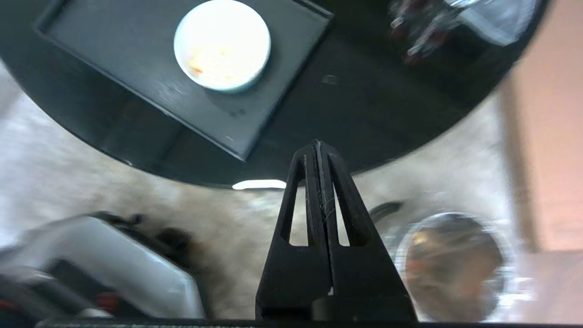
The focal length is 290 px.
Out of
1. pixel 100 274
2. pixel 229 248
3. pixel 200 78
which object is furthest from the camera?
pixel 229 248

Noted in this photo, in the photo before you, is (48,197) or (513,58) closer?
(513,58)

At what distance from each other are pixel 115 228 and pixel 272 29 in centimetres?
47.5

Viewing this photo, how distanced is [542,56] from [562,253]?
0.591 metres

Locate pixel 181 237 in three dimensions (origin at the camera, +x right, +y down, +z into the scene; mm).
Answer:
(-310, 199, 812)

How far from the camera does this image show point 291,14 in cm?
43.5

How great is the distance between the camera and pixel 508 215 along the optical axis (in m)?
0.826

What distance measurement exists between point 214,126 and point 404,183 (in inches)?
24.45

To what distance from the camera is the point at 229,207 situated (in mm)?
824

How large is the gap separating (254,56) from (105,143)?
0.788ft

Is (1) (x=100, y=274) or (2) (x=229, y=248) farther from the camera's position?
(2) (x=229, y=248)

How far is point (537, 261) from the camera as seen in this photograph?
31.67 inches

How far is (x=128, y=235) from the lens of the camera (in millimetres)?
570

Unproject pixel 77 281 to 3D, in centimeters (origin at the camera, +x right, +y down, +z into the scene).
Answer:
(-41.1, 22.1, 55.2)

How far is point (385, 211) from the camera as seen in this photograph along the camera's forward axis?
32.90 inches

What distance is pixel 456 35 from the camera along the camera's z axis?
439mm

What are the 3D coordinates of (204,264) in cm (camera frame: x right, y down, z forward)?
(-24.1, 27.2, 79.8)

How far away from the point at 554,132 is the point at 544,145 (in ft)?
0.167

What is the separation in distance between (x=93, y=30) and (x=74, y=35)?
2.9 centimetres

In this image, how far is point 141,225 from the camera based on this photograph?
0.824 meters

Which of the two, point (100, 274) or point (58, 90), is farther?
point (100, 274)

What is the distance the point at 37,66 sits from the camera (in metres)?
0.422

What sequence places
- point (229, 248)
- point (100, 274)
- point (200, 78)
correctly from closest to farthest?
point (200, 78) → point (100, 274) → point (229, 248)
